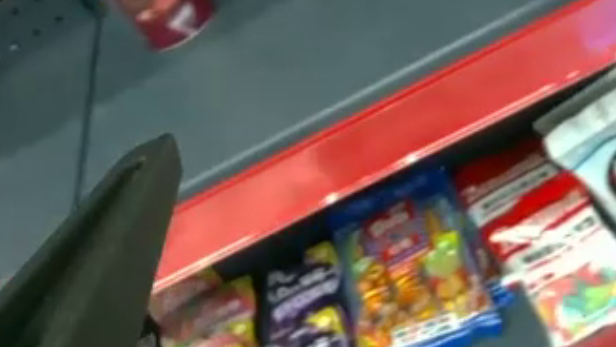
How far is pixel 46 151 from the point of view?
0.50 meters

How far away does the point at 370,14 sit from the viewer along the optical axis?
39.6 cm

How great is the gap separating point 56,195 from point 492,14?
31.3 cm

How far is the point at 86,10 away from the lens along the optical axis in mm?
606

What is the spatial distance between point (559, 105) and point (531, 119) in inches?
1.59

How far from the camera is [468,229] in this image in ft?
2.38

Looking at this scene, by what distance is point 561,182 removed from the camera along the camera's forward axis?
0.68 meters

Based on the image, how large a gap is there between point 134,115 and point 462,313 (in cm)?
39.6

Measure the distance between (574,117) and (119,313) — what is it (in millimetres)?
683

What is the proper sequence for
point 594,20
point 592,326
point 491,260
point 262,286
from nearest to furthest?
point 594,20, point 592,326, point 491,260, point 262,286

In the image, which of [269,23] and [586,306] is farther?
[586,306]

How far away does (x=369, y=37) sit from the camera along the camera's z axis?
381 mm

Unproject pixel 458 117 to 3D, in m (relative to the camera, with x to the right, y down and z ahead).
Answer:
(0.082, -0.030, 0.337)

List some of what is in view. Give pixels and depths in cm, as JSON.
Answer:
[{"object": "snack bags", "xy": [399, 273], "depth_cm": 72.1}]

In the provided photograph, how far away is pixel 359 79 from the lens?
1.176 feet

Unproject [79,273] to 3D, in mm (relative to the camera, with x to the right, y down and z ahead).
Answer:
(-34, 15, 99)

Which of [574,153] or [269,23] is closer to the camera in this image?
[269,23]

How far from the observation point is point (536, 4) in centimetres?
32.4
